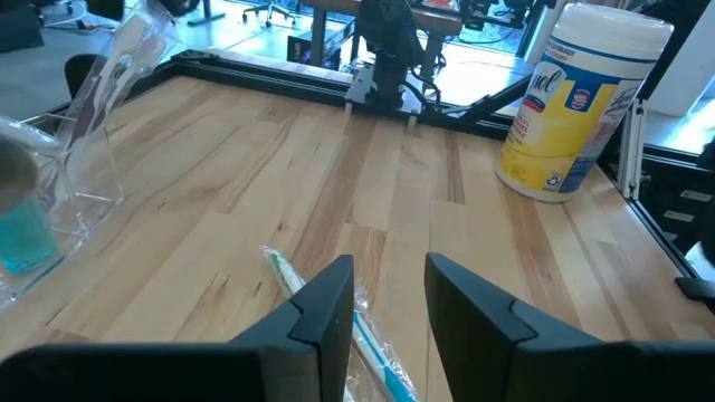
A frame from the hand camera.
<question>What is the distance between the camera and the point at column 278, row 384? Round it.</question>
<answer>0.04 metres</answer>
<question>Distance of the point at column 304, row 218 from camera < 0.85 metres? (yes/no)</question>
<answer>Yes</answer>
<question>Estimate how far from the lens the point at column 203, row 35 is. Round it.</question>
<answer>3.43 metres</answer>
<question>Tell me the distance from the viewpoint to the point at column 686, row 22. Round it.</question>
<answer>0.45 metres</answer>
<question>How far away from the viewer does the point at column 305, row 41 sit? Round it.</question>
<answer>2.22 metres</answer>
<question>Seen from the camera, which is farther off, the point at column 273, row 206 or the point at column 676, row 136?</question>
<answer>The point at column 676, row 136</answer>
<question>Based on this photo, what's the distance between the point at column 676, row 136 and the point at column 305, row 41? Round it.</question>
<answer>3.13 metres</answer>
